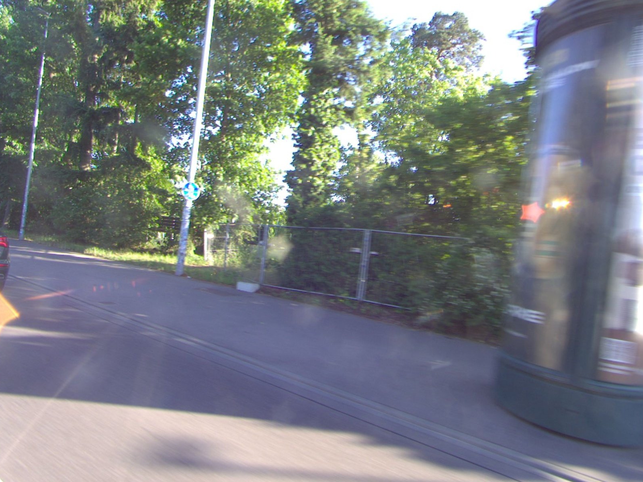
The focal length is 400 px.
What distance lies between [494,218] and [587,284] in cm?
549

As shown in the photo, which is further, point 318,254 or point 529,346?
point 318,254

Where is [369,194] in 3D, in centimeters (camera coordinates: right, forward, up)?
(140, 1149, 129)

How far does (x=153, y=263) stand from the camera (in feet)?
53.1

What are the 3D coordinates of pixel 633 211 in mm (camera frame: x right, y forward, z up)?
(3010, 3817, 274)

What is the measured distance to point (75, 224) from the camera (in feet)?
71.4

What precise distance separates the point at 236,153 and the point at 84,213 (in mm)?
8790

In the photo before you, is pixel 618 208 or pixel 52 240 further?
pixel 52 240

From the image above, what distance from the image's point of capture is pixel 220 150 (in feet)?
60.8

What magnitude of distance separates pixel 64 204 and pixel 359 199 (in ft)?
57.1

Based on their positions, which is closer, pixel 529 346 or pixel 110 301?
pixel 529 346

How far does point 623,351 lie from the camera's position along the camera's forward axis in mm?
3758

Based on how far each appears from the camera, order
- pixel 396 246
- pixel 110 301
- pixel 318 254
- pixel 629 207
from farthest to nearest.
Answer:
pixel 318 254, pixel 396 246, pixel 110 301, pixel 629 207

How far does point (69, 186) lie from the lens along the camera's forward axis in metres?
21.1

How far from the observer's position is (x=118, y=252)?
19.0 m

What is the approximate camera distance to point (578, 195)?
407cm

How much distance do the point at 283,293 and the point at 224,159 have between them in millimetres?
9902

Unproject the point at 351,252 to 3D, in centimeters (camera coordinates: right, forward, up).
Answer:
(79, 1064, -30)

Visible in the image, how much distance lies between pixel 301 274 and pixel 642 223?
9.29 metres

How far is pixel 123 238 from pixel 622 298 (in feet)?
65.1

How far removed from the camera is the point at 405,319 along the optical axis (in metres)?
9.57

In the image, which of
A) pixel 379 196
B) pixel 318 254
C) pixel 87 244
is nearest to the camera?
pixel 318 254

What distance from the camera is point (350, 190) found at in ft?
41.8
